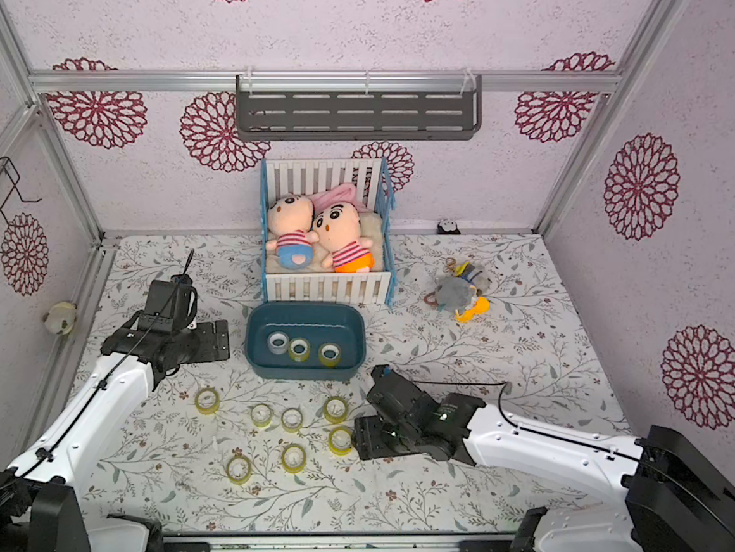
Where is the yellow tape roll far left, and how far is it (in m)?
(207, 400), 0.945 m
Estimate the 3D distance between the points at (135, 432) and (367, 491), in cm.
44.9
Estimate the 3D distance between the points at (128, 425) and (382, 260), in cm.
64.7
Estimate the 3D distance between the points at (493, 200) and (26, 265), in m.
1.12
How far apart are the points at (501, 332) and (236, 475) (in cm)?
64.6
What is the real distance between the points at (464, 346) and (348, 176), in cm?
47.4
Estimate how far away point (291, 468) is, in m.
0.85
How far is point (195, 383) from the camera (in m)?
0.97
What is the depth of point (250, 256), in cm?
119.1
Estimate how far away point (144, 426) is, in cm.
91.1
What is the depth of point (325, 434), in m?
0.90
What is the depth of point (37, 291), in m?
1.02
